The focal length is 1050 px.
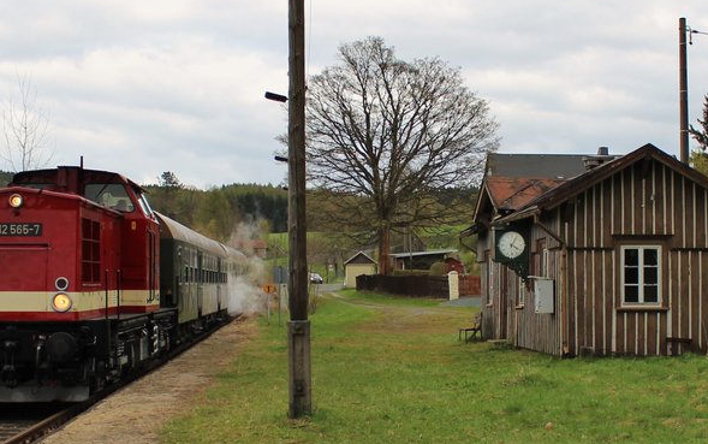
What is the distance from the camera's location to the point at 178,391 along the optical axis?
17044mm

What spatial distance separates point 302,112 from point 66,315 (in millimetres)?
4352

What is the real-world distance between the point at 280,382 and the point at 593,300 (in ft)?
20.4

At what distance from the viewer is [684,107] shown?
80.5ft

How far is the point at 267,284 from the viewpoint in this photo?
1482 inches

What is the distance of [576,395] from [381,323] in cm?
2285

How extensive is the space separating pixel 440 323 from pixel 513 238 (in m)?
15.5

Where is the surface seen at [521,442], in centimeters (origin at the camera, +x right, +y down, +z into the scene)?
(179, 235, 1118)

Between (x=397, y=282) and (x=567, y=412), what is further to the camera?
(x=397, y=282)

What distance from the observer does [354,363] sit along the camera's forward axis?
20740 mm

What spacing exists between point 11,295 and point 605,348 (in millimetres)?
10813

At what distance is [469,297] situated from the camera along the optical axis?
55.5 m

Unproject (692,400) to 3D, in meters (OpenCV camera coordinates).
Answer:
(4.41, 2.31, 13.46)

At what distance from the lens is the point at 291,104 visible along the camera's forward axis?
13.4 metres

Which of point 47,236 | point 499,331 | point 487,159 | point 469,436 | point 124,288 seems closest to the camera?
point 469,436

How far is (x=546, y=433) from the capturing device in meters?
11.7

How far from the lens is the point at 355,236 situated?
56.2 meters

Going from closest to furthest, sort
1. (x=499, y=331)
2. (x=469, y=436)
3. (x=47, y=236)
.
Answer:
(x=469, y=436)
(x=47, y=236)
(x=499, y=331)

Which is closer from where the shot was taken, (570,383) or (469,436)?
(469,436)

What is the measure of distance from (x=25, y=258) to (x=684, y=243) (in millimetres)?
11835

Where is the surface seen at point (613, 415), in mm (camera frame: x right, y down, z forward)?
(3169, 2359, 12681)

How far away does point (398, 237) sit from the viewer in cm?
6113

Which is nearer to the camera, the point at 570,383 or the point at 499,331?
the point at 570,383
